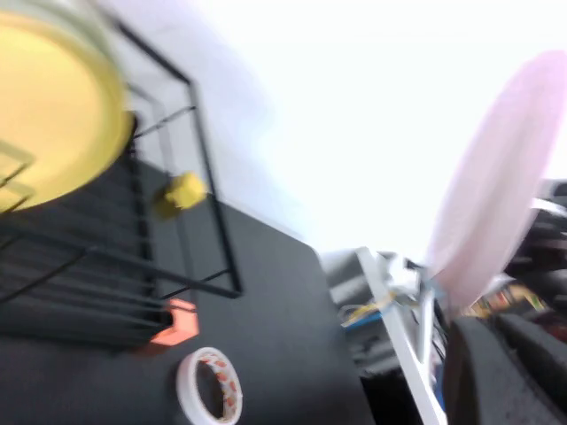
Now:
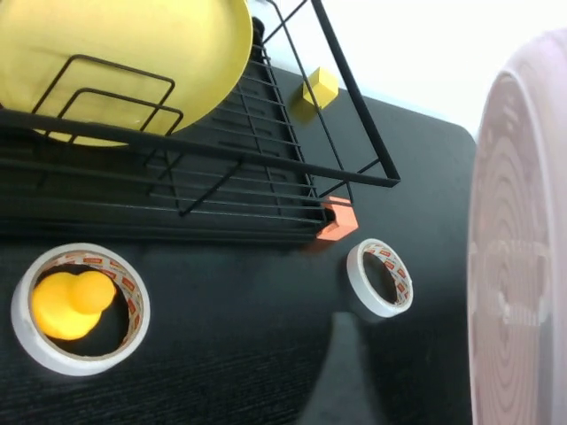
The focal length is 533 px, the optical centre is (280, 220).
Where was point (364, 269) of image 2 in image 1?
[195, 379]
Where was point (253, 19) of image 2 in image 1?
[131, 112]
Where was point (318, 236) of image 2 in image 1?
[153, 340]
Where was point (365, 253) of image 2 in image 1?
[199, 362]
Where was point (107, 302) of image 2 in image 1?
out of view
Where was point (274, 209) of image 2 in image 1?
[111, 305]
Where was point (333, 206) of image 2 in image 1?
[175, 310]
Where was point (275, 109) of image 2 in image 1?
[136, 202]
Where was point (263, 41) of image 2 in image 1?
[135, 135]
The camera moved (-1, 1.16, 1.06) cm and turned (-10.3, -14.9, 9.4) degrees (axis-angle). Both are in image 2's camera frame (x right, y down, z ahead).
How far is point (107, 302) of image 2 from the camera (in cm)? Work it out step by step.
In image 1: out of view, so can't triangulate
Estimated depth ~ 37.9 cm
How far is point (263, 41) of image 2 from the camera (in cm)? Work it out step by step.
In image 1: (135, 135)
Lens distortion: small
Corrected for the turn = (135, 135) rotated by (10.3, 14.9, -9.4) degrees = (254, 52)
Parallax in y = 52 - 41 = 11 px
Pixels from centre = 52 - 220 = -168 px
Depth = (focal length * move down - pixels from centre * move ahead) / parallax = (533 * 1.16 - (-168) * 1.06) / 11 = (618.28 - (-178.08)) / 11 = 796.36 / 11 = 72.4 cm
